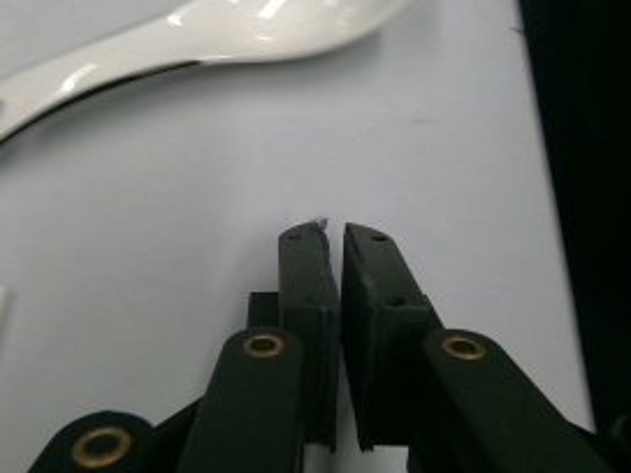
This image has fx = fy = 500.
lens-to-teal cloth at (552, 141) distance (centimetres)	not in view
